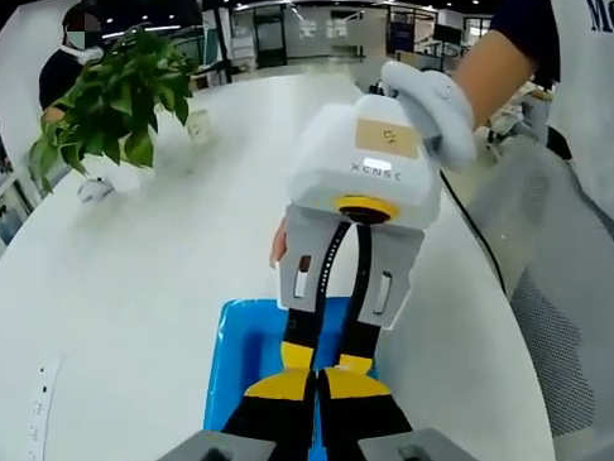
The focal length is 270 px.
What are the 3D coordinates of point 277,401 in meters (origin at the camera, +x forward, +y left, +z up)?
(0.077, 0.011, -0.058)

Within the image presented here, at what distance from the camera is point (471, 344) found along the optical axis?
0.699 ft

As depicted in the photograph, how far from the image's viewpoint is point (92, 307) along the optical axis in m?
0.271

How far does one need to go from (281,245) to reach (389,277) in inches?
2.83

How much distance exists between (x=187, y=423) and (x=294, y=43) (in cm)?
627.8

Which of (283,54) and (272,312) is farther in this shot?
(283,54)

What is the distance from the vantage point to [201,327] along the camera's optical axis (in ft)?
0.829

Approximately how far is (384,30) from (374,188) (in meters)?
6.244

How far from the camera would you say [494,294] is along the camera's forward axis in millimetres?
252

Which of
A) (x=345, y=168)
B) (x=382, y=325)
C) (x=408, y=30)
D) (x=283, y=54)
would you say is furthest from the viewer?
(x=283, y=54)

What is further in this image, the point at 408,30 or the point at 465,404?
the point at 408,30

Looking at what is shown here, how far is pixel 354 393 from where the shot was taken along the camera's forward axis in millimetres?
82

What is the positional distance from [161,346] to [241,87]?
1.349 meters

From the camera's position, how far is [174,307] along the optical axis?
27.3 centimetres

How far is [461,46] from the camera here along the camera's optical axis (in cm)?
343.4

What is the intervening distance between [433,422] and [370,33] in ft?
20.535

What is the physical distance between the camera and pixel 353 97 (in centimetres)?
88.0

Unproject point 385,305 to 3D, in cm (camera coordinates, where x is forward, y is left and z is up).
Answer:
(15.0, -4.7, -4.4)

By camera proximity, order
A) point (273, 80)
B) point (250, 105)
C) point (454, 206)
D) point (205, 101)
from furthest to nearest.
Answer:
point (273, 80)
point (205, 101)
point (250, 105)
point (454, 206)

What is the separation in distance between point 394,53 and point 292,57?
2211 mm

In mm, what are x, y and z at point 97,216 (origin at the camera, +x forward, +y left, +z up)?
(441, 449, 39)

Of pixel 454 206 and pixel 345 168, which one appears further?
pixel 454 206

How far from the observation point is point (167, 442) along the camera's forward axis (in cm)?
15.7
